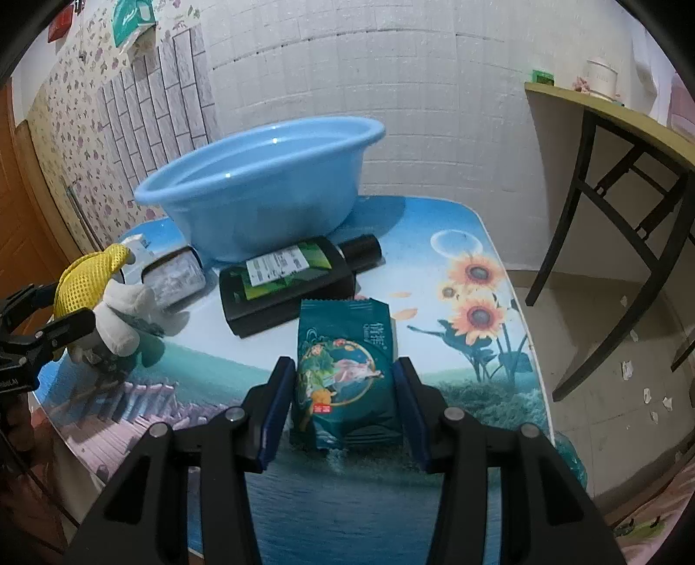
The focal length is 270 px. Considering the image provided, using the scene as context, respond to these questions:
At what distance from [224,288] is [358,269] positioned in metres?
0.101

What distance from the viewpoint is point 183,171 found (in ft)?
0.850

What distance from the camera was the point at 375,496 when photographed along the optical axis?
0.092m

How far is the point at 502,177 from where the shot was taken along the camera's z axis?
2.089 ft

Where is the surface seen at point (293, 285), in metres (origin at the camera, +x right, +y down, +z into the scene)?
(-0.033, -0.005, 0.168)

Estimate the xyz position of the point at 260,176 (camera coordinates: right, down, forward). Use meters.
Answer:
(-0.048, -0.067, 0.137)

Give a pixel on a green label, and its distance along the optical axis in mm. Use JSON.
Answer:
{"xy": [291, 283], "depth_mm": 169}

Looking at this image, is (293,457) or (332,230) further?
(332,230)

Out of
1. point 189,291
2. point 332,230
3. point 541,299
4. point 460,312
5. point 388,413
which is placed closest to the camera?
point 388,413

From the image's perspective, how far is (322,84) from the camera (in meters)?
0.546

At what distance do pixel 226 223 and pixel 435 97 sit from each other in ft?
2.150

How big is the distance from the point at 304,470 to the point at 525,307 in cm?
99.1

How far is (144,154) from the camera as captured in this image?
28.19 inches

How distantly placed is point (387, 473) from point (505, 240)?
2.966 ft

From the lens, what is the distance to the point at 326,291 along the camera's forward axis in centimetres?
17.2

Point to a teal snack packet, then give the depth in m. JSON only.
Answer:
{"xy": [343, 361], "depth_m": 0.122}

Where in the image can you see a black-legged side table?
(608, 144)

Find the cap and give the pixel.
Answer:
(83, 283)

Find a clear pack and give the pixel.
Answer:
(174,283)

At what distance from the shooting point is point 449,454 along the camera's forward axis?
6.1cm

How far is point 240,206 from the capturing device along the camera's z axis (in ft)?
0.545

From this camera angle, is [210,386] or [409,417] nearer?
[409,417]
